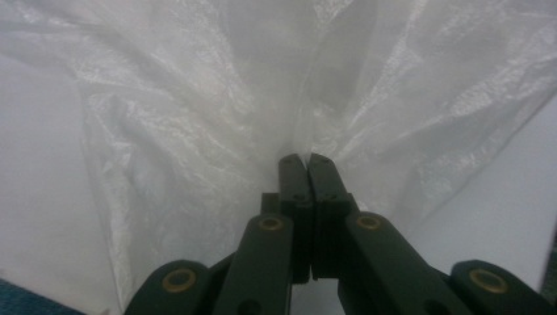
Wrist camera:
**Give the pixel coordinates of the bag.**
(197, 118)

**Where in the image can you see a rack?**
no rack visible

